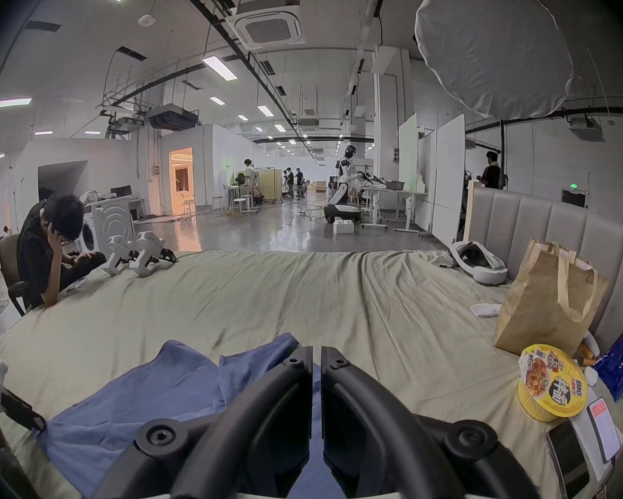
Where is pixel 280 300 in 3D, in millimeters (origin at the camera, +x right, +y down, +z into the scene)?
(-87, 140, 590)

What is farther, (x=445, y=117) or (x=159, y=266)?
(x=445, y=117)

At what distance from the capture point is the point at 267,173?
256.40 inches

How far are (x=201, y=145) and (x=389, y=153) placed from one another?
5739 millimetres

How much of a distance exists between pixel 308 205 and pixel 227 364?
236.45 inches

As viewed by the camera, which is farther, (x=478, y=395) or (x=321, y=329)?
(x=321, y=329)

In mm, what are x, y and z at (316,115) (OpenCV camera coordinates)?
(132, -4546, 6521)

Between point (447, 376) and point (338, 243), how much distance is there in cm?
270.4

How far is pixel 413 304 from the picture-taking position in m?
0.547

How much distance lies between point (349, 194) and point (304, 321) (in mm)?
4560

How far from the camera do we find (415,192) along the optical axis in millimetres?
3364

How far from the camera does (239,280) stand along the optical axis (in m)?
0.710

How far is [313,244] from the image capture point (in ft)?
9.946

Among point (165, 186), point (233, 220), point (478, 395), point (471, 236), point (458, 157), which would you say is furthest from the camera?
point (165, 186)

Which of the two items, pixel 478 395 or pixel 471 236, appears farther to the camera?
pixel 471 236

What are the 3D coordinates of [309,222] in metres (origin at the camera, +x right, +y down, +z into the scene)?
(-0.040, -0.552, 4.432)

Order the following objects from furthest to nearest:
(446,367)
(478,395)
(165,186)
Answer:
(165,186), (446,367), (478,395)

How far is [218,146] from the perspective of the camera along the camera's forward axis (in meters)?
6.274

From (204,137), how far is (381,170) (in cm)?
555.4

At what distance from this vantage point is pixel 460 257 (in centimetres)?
76.7

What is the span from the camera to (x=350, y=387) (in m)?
0.069

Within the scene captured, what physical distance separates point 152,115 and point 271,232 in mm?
5341

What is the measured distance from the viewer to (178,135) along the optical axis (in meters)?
5.856
